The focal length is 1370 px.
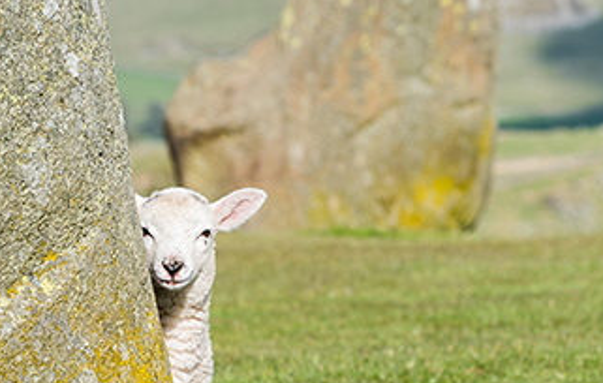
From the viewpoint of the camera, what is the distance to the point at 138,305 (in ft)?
17.0

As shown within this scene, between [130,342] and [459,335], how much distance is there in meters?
7.30

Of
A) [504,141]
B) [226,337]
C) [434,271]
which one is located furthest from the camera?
[504,141]

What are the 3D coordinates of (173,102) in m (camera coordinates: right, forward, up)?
(-2.26, 24.62, 1.59)

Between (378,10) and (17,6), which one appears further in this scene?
(378,10)

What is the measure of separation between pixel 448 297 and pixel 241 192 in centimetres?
801

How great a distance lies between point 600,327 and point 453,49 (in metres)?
12.5

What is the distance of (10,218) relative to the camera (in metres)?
4.86

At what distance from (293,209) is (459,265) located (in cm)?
697

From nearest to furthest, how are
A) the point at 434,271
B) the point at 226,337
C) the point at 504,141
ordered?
1. the point at 226,337
2. the point at 434,271
3. the point at 504,141

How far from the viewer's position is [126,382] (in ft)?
16.5

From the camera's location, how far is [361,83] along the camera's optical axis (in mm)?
23779

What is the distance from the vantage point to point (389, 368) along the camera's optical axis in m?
10.4

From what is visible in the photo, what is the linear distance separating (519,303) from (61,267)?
9550 mm

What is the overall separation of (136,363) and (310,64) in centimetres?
1920

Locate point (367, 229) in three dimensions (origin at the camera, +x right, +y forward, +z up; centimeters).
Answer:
(112, 2327, -65)

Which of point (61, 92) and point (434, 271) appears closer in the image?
point (61, 92)

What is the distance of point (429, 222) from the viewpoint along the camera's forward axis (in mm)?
24137

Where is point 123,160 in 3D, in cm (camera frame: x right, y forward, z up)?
(-67, 523, 12)

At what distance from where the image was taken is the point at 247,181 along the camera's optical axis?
24069 millimetres

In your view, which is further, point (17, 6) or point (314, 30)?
point (314, 30)

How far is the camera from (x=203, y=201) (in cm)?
661

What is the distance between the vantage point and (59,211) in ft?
16.2
